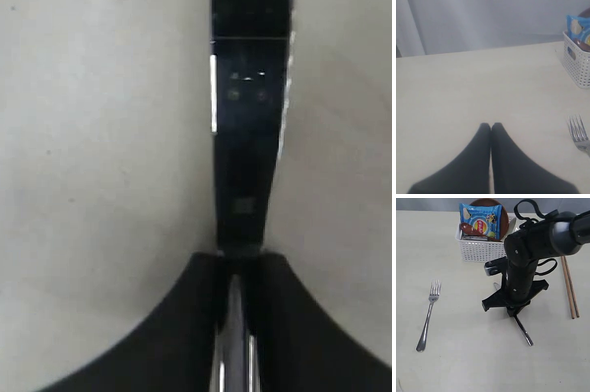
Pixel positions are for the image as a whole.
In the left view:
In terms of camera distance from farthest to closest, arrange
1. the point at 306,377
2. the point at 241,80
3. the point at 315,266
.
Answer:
the point at 315,266, the point at 241,80, the point at 306,377

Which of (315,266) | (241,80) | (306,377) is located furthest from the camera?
(315,266)

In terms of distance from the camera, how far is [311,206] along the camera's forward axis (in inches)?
4.43

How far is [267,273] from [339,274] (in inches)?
0.97

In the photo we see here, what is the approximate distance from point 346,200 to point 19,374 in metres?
0.10

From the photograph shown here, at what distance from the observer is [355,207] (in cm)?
11.2

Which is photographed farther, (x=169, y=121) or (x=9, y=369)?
(x=9, y=369)

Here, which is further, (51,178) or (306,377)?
(51,178)

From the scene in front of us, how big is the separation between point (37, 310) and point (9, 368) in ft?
0.07

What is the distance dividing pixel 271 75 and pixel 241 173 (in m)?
0.02

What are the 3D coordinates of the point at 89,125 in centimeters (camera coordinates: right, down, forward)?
(-2.3, -1.6, 10.9)

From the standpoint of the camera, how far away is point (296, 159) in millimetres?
108

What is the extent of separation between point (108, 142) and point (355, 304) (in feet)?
0.24

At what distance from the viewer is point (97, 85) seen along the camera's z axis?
105 millimetres

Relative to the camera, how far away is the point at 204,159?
4.33 inches

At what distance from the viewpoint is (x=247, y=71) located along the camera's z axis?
0.312 ft

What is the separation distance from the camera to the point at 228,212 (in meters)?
0.11

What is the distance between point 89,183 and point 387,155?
6.8cm

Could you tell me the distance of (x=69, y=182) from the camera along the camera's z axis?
115mm

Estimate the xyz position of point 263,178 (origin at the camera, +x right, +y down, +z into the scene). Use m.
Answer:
(0.015, -0.004, 0.104)

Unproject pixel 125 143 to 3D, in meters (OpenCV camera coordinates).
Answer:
(-0.016, -0.012, 0.110)

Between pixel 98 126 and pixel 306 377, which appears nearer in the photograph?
pixel 306 377

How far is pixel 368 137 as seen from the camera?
0.10 m
